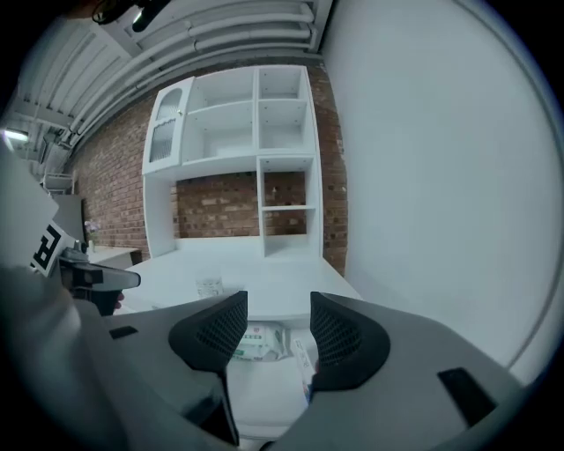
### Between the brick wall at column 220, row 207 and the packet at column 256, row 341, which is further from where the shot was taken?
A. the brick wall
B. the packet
A. the brick wall

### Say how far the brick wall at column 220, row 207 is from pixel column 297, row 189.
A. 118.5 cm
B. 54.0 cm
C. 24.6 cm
B. 54.0 cm

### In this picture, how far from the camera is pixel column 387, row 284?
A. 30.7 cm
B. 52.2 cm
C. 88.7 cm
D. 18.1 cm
B. 52.2 cm

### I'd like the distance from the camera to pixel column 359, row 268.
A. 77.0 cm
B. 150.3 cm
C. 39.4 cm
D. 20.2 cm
A. 77.0 cm

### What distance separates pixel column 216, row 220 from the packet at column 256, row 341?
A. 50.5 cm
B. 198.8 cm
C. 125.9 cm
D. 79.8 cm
D. 79.8 cm

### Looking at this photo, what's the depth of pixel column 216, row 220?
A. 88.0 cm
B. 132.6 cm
A. 88.0 cm

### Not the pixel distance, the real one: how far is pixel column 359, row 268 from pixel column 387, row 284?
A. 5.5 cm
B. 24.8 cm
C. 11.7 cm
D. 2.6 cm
B. 24.8 cm

